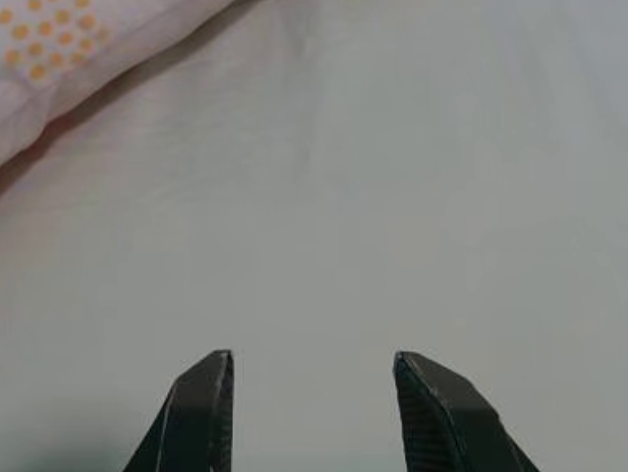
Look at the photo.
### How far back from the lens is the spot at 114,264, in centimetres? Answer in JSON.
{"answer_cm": 37.7}

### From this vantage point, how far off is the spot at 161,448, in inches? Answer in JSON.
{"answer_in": 3.1}

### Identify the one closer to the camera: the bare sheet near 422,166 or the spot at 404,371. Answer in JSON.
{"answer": "spot at 404,371"}

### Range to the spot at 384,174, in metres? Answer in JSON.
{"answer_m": 0.399}

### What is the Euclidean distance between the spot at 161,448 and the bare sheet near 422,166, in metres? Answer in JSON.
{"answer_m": 0.339}

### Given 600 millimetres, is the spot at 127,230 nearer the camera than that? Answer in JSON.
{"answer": true}

